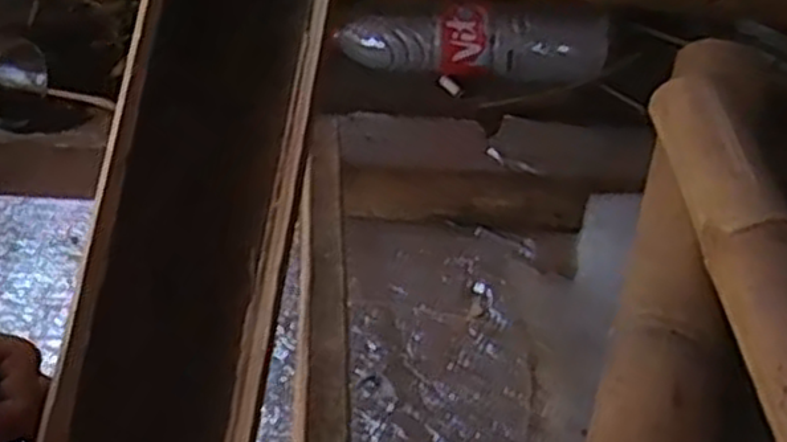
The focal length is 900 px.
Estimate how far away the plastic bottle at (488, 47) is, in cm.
70.0
